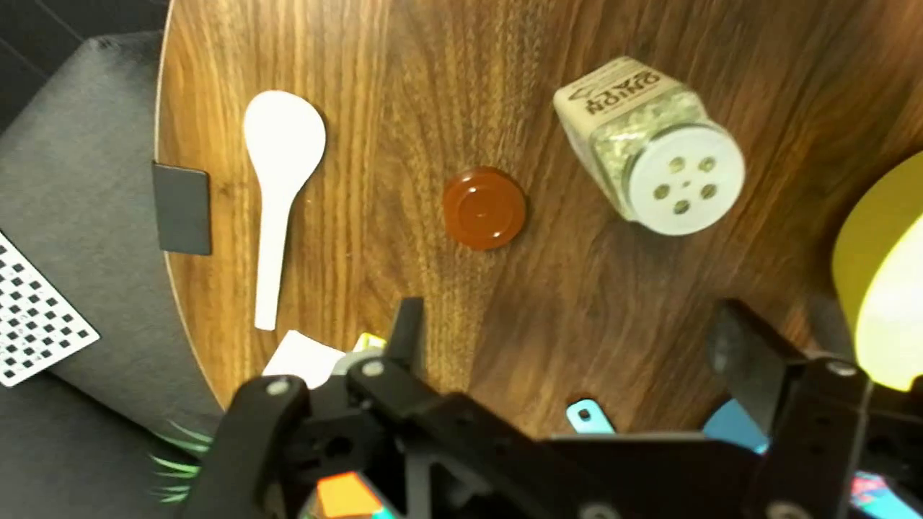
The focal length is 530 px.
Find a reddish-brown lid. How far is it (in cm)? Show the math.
Position in the image: (484, 209)
Opposite edges: (479, 166), (490, 249)
Size in the image = √((490 − 479)² + (249 − 166)²) = 84 px
Actual size ≈ 4.6 cm
Distance = focal length × actual size / size in the image = 530 × 4.6 / 84 = 29.0 cm
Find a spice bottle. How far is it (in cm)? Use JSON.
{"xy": [614, 119], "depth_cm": 20.1}
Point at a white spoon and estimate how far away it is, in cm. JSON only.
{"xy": [282, 158], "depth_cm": 26.6}
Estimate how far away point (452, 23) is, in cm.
24.7
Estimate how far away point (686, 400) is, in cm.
38.1
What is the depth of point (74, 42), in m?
1.135
